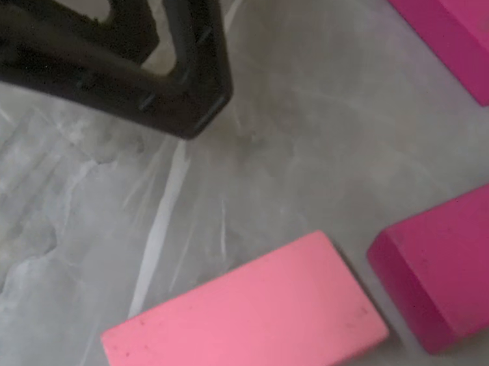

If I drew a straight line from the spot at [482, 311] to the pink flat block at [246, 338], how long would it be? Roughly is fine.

0.05 meters

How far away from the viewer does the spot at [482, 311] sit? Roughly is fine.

0.11 meters

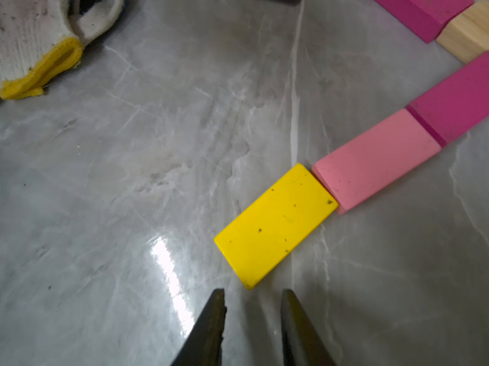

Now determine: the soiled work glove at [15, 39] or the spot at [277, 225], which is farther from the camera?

the soiled work glove at [15, 39]

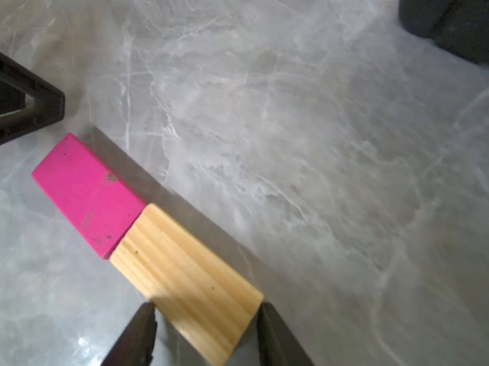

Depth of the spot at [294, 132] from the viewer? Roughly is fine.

0.13 meters

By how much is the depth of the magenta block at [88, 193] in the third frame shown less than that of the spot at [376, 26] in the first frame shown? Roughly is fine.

0.08 meters

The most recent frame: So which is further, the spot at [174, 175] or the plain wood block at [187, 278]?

the spot at [174, 175]

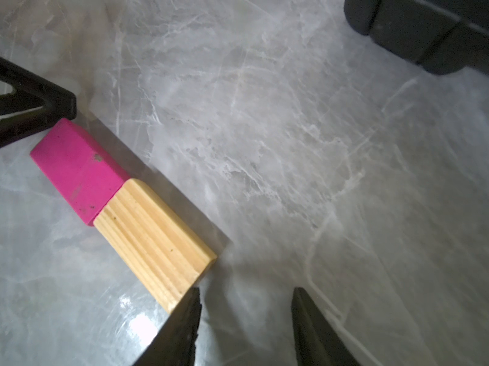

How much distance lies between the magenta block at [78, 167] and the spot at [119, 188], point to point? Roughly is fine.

0.03 meters

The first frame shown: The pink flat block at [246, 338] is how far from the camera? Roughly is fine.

0.10 meters

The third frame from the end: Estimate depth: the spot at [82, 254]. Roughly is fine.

0.14 meters

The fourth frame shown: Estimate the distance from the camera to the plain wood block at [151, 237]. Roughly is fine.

0.10 meters

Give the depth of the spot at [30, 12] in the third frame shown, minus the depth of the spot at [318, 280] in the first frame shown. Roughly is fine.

0.05 meters

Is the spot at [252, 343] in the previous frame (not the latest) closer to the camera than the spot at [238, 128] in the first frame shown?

yes

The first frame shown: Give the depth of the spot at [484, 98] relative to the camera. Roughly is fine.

0.16 meters

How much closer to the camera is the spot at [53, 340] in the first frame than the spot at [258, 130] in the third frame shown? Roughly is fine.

0.02 meters

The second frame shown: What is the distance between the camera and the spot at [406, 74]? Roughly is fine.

0.14 meters

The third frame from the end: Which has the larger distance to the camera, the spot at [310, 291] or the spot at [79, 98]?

the spot at [79, 98]

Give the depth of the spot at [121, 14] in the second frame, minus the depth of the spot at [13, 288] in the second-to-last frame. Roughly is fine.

0.09 meters

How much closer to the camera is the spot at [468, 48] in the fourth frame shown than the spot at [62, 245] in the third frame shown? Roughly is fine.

0.02 meters

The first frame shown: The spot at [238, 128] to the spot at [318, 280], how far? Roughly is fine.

0.06 meters

